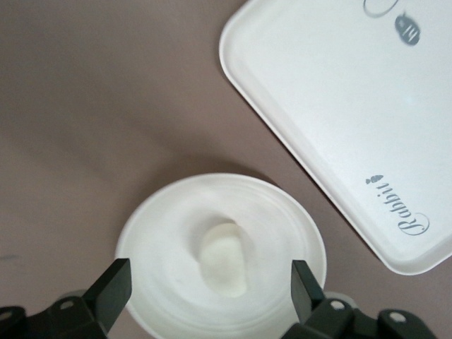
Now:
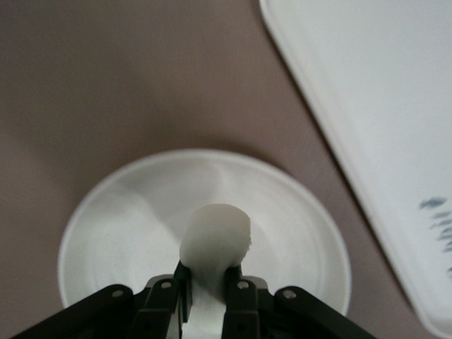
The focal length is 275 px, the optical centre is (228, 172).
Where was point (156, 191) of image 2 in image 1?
[175, 208]
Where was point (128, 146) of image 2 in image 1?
[148, 180]
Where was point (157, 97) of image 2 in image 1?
[163, 142]
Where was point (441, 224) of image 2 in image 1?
[383, 193]
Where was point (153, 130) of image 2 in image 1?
[164, 165]
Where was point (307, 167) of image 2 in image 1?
[279, 170]
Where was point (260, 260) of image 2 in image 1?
[259, 243]
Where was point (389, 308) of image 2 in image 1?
[362, 262]
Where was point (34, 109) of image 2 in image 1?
[78, 166]
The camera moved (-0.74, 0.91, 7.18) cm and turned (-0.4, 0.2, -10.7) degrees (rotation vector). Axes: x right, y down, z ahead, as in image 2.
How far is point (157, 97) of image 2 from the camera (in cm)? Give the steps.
Same point in image 1: (163, 142)
Lens distortion: small
Without the rotation = (163, 142) rotated by (0.4, -0.2, 10.7) degrees = (169, 128)
Parallax in y = 128 - 97 = 31 px
Pixels from centre = 128 - 172 = -44 px
Depth = (focal length × move down - pixels from centre × move ahead) / parallax = (275 × 0.91 - (-44) × 7.18) / 31 = (250.25 - (-315.92)) / 31 = 566.17 / 31 = 18.3 cm
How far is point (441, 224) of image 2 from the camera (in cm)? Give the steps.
Same point in image 1: (383, 193)
Lens distortion: small
Without the rotation = (383, 193) rotated by (0.4, -0.2, 10.7) degrees = (375, 219)
Parallax in x = 375 - 441 = -66 px
Pixels from centre = 375 - 228 = 147 px
Depth = (focal length × move right - pixels from centre × move ahead) / parallax = (275 × (-0.74) - 147 × 7.18) / (-66) = (-203.5 - 1055.46) / (-66) = -1258.96 / (-66) = 19.1 cm
